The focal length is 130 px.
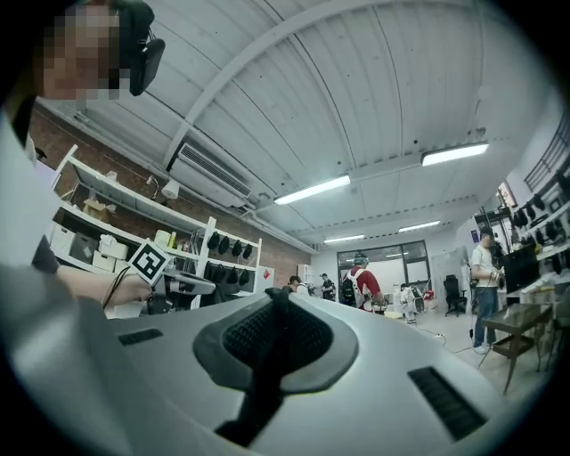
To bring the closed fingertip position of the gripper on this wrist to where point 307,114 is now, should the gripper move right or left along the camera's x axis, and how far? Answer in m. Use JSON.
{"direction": "right", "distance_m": 0.276}

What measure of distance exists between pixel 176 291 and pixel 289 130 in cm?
183.0

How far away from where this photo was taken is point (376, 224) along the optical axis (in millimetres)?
3264

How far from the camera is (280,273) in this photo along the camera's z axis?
12.843 feet

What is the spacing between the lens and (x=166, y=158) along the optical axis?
1.558 metres

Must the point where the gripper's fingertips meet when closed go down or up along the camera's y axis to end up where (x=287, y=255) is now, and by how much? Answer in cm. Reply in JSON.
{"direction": "down", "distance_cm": 90.4}

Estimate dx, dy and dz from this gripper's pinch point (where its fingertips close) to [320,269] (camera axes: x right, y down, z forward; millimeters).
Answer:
(1497, 1720, 5182)

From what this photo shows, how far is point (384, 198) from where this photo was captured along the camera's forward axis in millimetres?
2489

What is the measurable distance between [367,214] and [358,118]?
2553 mm

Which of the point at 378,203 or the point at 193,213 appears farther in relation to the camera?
the point at 378,203

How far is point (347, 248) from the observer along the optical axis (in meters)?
4.965

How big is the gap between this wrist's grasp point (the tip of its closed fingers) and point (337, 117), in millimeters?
1808

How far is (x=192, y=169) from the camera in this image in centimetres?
168.5

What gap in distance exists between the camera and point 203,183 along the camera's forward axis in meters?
1.972

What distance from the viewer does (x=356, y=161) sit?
1.776m

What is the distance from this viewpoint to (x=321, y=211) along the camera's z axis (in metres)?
3.257

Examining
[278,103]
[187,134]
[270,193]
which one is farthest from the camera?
[270,193]

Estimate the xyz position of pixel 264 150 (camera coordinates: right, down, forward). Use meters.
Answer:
(-0.267, -1.078, 1.741)

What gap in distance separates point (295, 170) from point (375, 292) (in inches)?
82.60

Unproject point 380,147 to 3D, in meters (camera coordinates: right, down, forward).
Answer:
(1.337, -1.092, 1.465)

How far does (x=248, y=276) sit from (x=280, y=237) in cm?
206.1

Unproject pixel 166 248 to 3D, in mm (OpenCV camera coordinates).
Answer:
(-1326, 254, 1221)

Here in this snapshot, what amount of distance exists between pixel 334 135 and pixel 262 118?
2.996 ft

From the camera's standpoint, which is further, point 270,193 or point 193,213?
point 270,193

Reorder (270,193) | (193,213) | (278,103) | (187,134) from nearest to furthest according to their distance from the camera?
1. (278,103)
2. (187,134)
3. (193,213)
4. (270,193)

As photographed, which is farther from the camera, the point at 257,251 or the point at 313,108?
the point at 257,251

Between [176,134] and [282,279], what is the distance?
13.378 feet
